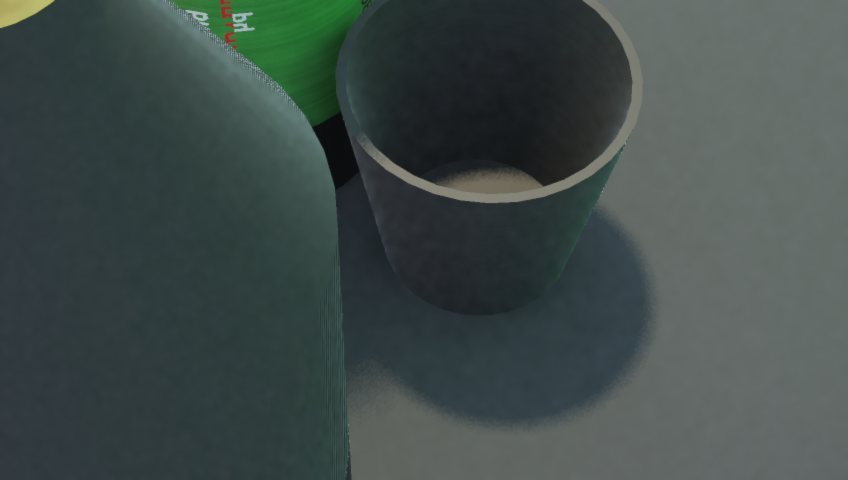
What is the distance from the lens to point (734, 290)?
524 millimetres

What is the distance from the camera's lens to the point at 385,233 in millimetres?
498

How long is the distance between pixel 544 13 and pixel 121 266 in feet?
0.97

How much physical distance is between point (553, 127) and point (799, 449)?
0.13m

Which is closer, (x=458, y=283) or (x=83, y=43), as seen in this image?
(x=83, y=43)

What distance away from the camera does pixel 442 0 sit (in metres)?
0.49

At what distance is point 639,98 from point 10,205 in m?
0.28

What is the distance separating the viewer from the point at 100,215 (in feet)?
0.70

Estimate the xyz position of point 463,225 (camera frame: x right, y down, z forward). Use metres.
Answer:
(0.011, -0.004, 0.456)

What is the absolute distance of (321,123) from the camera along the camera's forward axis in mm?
509

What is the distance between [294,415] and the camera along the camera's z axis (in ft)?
0.84

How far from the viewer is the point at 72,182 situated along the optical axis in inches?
8.28

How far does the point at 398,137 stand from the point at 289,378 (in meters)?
0.28

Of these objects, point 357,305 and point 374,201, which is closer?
point 374,201

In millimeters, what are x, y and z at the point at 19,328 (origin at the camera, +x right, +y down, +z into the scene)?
(-54, 12, 218)

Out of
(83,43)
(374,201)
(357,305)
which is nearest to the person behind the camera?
(83,43)

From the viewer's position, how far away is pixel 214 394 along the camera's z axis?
0.23m
